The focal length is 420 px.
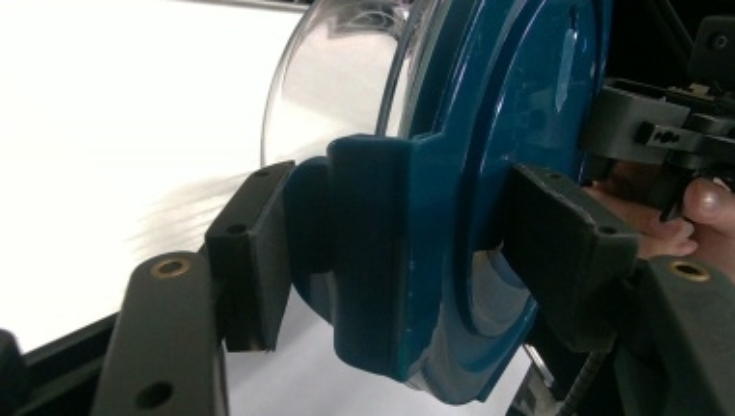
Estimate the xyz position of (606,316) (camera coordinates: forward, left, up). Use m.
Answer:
(0.079, -0.046, -0.021)

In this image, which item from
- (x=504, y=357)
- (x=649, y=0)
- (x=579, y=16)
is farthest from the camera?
(x=649, y=0)

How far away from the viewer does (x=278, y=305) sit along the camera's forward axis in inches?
3.57

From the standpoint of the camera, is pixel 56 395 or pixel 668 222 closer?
pixel 56 395

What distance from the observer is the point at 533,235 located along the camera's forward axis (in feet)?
0.32

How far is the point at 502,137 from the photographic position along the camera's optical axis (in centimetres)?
10.1

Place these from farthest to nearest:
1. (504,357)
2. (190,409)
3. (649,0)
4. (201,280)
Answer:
(649,0)
(504,357)
(201,280)
(190,409)

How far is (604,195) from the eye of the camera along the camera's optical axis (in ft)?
0.75

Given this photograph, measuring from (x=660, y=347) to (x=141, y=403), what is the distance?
7.1 cm

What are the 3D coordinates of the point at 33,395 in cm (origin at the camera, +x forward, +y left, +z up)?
(6.2, 4.9, -2.7)

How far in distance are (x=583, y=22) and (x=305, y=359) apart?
347 mm

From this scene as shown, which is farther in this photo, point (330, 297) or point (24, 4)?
point (24, 4)

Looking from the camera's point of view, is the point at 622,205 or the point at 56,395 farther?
the point at 622,205

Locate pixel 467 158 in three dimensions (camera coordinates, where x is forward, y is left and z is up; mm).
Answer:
(97, -23, 11)

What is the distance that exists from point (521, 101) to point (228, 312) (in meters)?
0.09

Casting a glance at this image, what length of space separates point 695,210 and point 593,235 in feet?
0.51

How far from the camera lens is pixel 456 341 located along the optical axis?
119 millimetres

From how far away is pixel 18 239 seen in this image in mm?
274

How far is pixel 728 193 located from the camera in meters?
0.19

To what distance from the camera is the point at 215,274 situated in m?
0.08

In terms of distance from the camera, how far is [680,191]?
190 millimetres

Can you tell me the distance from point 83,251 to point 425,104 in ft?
0.98

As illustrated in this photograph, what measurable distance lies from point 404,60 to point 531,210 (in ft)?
0.15
